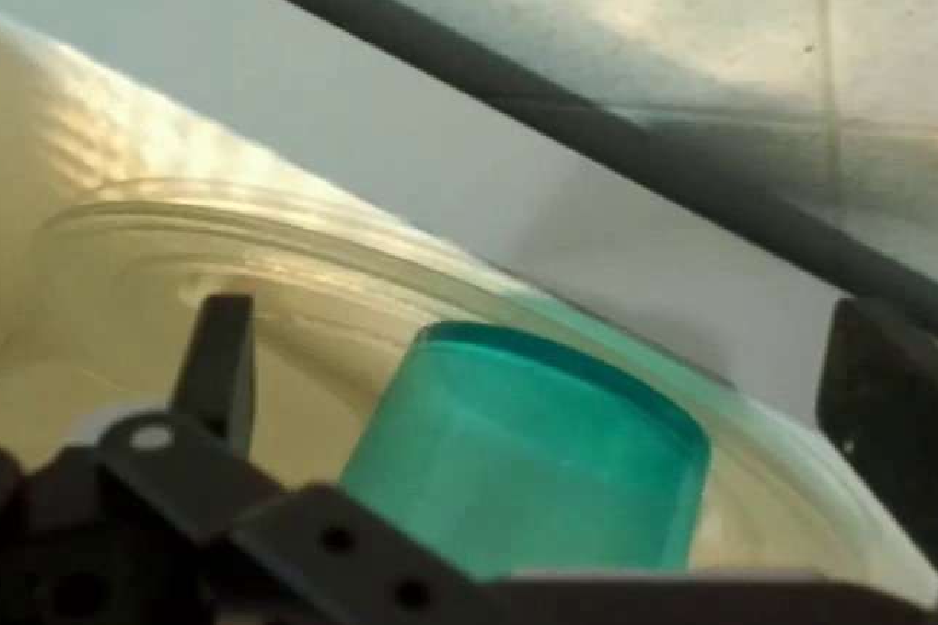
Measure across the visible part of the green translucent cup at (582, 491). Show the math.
True span ≈ 6.4 cm
Edges: (386, 393), (689, 545)
Span in pixels = sqrt((689 - 386)^2 + (545 - 393)^2) = 339 px
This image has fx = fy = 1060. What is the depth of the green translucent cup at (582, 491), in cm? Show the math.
Distance = focal length * true span / span in pixels = 1060 * 6.4 / 339 = 20.0 cm
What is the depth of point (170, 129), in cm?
21.0
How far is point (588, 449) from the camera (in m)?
0.198
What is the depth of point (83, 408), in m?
0.423
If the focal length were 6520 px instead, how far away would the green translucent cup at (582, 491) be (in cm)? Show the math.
Distance = focal length * true span / span in pixels = 6520 * 6.4 / 339 = 123.1 cm
